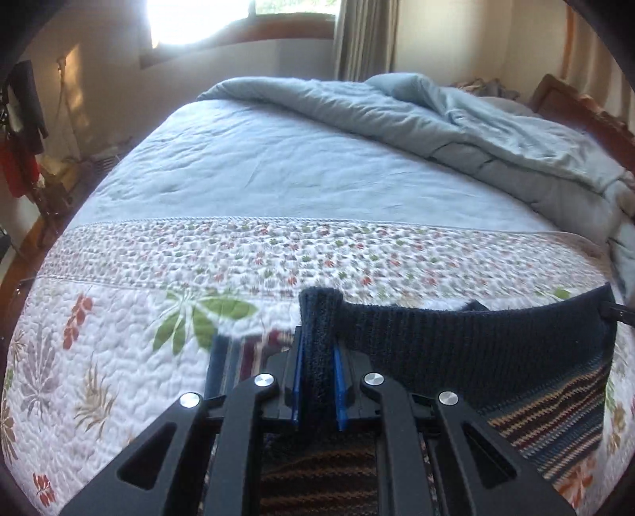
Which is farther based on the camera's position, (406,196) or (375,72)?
(375,72)

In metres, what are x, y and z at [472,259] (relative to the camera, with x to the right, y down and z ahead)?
(0.265, -0.017, 0.358)

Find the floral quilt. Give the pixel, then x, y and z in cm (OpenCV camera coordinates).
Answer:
(118, 357), at (-24.9, 11.0, 21.3)

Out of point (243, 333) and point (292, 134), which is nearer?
point (243, 333)

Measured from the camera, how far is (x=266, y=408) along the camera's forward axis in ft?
0.224

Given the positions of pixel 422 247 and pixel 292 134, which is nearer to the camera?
pixel 422 247

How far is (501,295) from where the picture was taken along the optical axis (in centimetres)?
31.0

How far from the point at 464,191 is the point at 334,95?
53.3 centimetres

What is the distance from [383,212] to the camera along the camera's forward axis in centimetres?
43.1

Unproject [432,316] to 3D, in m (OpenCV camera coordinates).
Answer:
(0.064, 0.027, 0.124)

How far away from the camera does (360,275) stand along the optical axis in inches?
13.07

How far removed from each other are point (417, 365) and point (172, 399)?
242mm

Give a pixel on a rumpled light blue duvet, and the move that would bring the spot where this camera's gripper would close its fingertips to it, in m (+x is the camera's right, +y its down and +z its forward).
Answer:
[436, 118], offset (0.361, -0.492, 0.441)

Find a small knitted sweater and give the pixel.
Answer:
(468, 349)

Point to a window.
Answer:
[235,18]

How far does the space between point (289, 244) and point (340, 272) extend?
0.093 meters

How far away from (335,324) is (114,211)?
0.575m

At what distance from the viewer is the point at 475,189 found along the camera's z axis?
0.513m

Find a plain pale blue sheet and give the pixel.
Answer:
(277, 167)

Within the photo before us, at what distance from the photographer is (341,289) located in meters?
0.315

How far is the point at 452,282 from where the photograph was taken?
1.073 ft

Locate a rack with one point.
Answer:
(20, 131)

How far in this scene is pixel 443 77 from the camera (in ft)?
3.942
